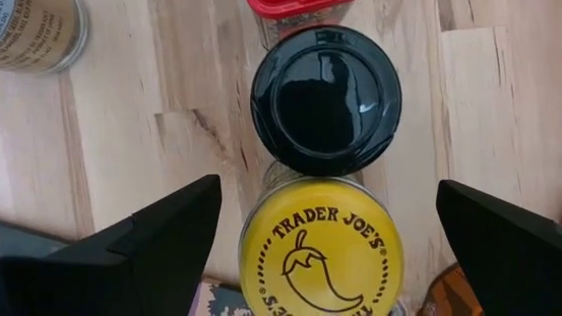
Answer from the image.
[request] What planar nudge makes the fingers point straight at the black round lid at (x=326, y=98)?
A) left by 0 cm, down by 3 cm
B) left by 0 cm, up by 3 cm
[reply] B)
[request] fingertips to the yellow lid at (x=322, y=248) under 4 cm?
A) Yes
B) No
[reply] A)
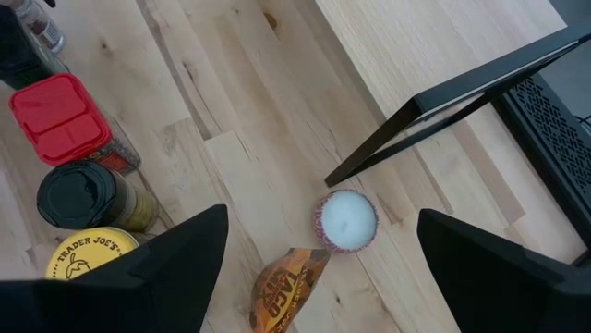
[request] What planar nudge makes the fingers point straight at the yellow lid at (x=97, y=245)?
A) right by 13 cm, down by 5 cm
B) left by 13 cm, down by 5 cm
C) right by 13 cm, up by 5 cm
D) left by 13 cm, up by 5 cm
[reply] B)
[request] fingertips to the red-topped tin at (x=72, y=133) under 30 cm?
A) No
B) Yes
[reply] B)
